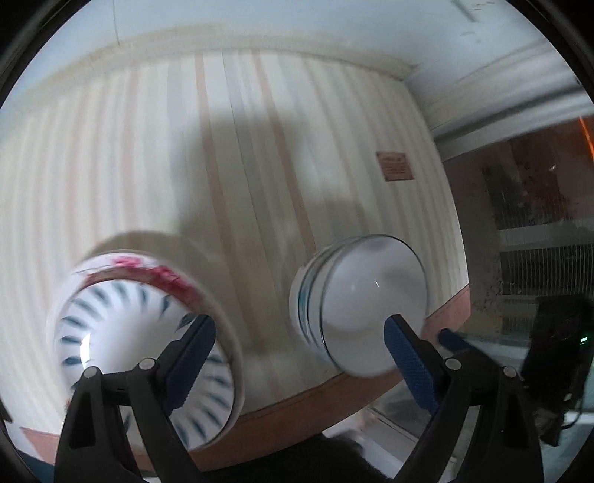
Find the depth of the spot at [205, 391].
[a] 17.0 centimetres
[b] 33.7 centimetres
[a] 17.0 centimetres
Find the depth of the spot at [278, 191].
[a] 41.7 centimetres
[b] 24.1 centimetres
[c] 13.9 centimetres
[b] 24.1 centimetres
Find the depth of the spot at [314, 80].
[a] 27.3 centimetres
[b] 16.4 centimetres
[a] 27.3 centimetres
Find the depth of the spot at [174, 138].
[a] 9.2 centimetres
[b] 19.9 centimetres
[b] 19.9 centimetres
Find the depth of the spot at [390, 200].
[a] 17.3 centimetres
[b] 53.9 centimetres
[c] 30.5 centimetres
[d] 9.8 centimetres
[c] 30.5 centimetres
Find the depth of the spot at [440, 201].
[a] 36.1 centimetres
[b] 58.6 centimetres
[a] 36.1 centimetres
